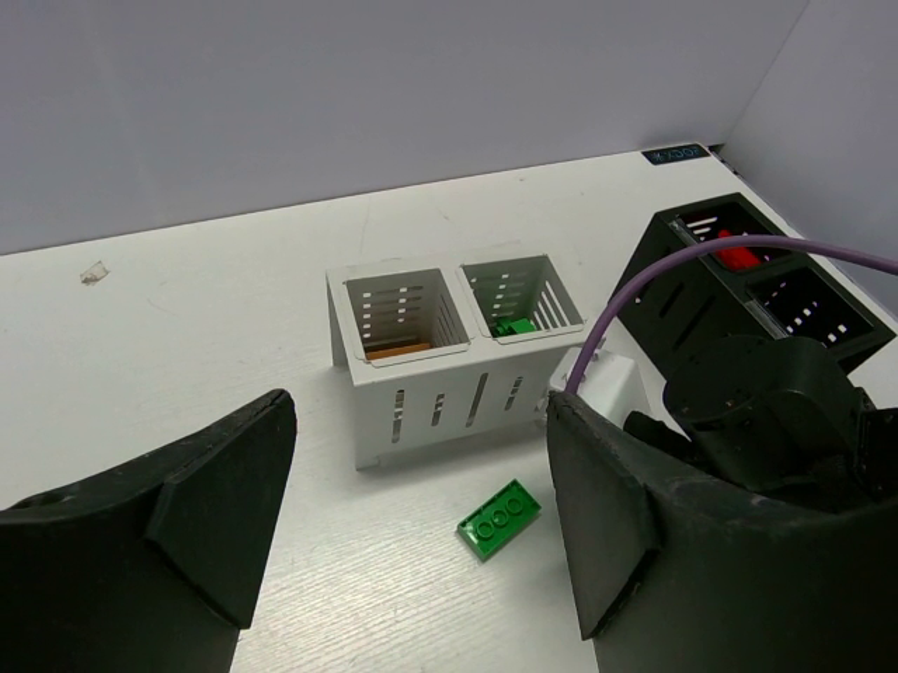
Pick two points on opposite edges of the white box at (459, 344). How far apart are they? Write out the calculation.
True size ≈ 14.8 cm
Opposite edges: (440, 256), (478, 431)
Size in the image = √((478 − 440)² + (431 − 256)²) = 179 px
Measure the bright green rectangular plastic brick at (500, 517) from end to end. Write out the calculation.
True size ≈ 6.5 cm
Opposite edges: (468, 545), (528, 495)
Size in the image = √((528 − 468)² + (545 − 495)²) = 78 px
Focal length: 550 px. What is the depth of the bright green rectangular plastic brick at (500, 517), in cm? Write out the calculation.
Distance = focal length × true size / size in the image = 550 × 6.5 / 78 = 45.8 cm
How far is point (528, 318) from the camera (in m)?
0.50
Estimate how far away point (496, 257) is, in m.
0.44
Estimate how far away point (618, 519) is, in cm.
9.0
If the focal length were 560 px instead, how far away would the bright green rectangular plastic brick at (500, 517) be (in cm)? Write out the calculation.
Distance = focal length × true size / size in the image = 560 × 6.5 / 78 = 46.7 cm
